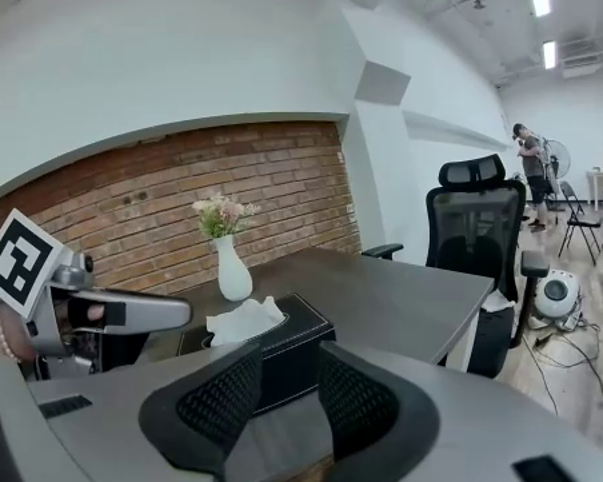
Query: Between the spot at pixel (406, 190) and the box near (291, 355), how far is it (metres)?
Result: about 1.187 m
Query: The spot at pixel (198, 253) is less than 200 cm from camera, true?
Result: yes
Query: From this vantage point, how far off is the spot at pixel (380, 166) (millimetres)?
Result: about 1024 mm
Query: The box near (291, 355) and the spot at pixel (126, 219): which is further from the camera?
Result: the spot at pixel (126, 219)
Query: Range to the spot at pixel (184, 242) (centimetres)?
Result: about 78.3 cm
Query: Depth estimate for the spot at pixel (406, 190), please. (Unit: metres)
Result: about 1.119 m
